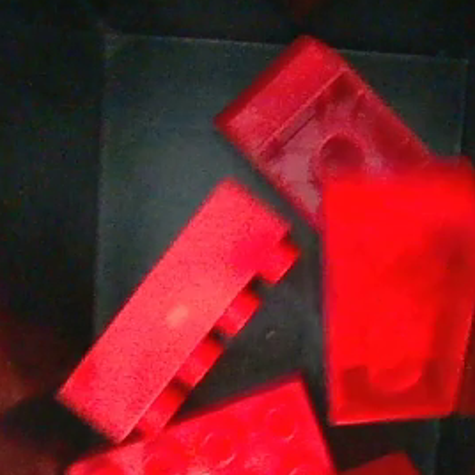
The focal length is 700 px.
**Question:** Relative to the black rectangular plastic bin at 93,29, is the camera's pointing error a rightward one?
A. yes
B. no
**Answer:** A

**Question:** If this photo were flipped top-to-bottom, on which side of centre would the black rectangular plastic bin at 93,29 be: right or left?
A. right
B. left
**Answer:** B

